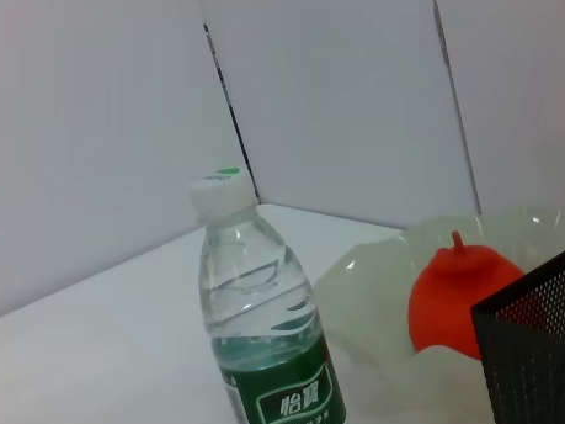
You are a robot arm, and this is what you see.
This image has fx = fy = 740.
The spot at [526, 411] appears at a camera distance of 31.0 cm.
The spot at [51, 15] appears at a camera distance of 83.5 cm.
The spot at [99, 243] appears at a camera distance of 90.3 cm.
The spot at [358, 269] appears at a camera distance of 55.6 cm.
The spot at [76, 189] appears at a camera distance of 88.0 cm.
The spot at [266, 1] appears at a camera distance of 78.9 cm.
